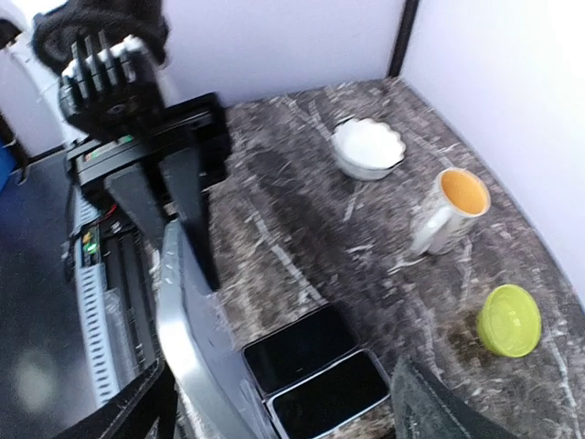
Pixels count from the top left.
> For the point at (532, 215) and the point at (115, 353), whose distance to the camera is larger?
The point at (532, 215).
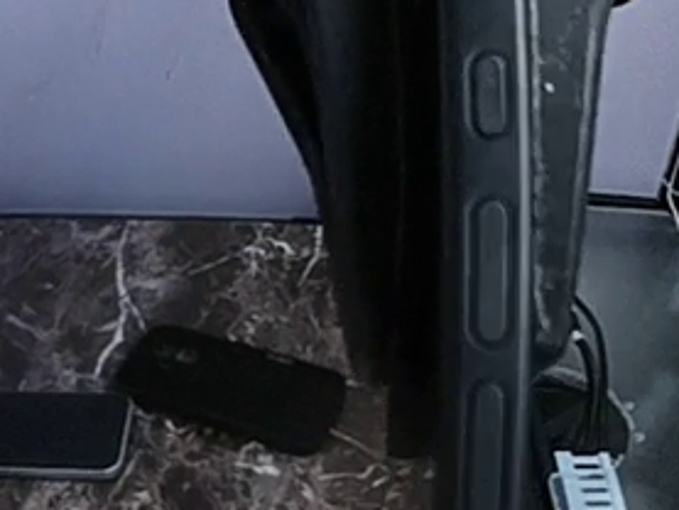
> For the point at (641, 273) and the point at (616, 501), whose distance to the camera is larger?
The point at (641, 273).
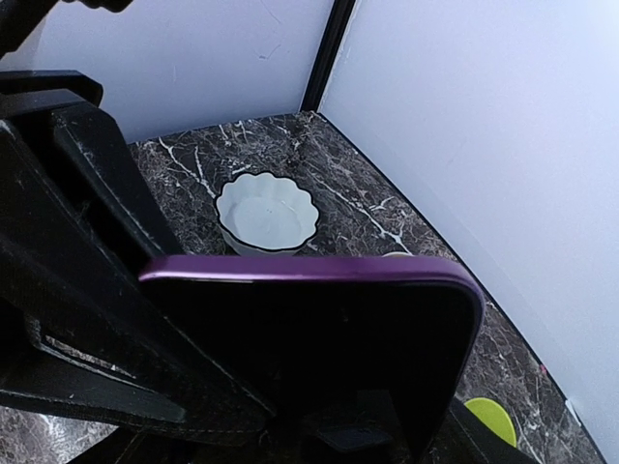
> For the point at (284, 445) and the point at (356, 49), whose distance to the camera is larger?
The point at (356, 49).
